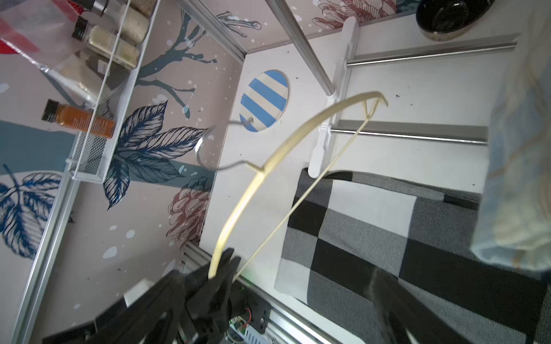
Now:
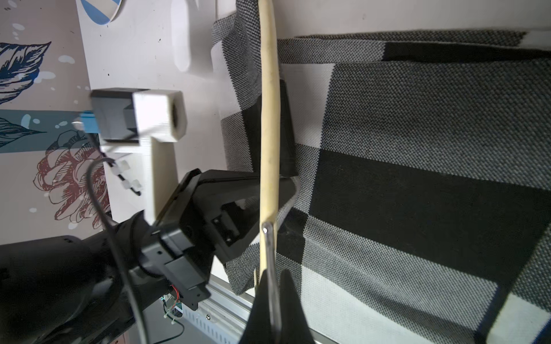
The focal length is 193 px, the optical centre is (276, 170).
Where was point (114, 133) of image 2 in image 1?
moved
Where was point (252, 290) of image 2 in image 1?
[319, 321]
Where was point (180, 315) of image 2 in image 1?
[241, 340]
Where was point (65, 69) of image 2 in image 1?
[208, 142]
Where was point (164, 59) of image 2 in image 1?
[287, 162]
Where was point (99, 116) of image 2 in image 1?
moved
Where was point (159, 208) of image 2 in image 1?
moved
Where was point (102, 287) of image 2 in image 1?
moved
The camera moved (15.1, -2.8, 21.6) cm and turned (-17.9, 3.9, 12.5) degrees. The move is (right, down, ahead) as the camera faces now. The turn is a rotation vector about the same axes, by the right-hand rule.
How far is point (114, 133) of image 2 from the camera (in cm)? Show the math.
In image 1: it moved, so can't triangulate
Depth ≈ 12.5 cm
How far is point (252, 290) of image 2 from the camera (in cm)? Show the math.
In image 1: (319, 321)
Lens distortion: small, but non-square pixels can throw off triangulation
Depth ≈ 29.8 cm
